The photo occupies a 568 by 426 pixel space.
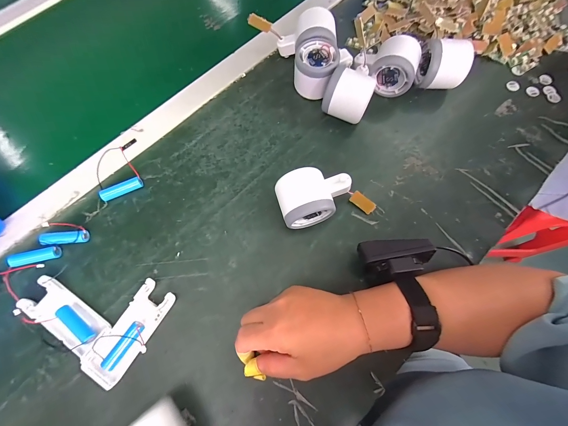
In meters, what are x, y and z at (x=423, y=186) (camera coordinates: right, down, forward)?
(0.180, -0.034, 0.328)

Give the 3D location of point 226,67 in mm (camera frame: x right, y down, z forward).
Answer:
(-87, -219, 384)

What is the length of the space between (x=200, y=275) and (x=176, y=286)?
30 mm

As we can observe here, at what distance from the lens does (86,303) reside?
0.290m

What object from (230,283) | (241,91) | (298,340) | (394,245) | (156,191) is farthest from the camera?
(241,91)

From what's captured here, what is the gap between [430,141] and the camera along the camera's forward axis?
1.131ft

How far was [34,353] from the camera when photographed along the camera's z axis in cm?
27.2

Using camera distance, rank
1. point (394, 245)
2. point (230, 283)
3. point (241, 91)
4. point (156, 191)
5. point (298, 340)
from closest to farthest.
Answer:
point (298, 340) → point (394, 245) → point (230, 283) → point (156, 191) → point (241, 91)

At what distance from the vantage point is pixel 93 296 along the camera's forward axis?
29.3 centimetres

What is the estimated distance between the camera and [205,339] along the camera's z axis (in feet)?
0.925

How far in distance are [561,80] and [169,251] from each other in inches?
25.49

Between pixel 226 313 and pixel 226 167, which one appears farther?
pixel 226 167

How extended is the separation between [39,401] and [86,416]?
0.053 m

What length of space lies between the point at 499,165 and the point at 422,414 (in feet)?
1.012

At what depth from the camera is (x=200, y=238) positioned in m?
0.313

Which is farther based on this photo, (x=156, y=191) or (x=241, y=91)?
(x=241, y=91)

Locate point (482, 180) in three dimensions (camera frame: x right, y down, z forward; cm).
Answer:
(25.4, -4.2, 32.5)

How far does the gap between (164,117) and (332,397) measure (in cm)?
40.4

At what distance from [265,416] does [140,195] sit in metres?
0.293

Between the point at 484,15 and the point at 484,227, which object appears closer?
the point at 484,227

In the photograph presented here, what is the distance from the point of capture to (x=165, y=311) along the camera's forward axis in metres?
0.281

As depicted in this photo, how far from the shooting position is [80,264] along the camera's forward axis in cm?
30.2

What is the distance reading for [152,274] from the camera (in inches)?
11.78
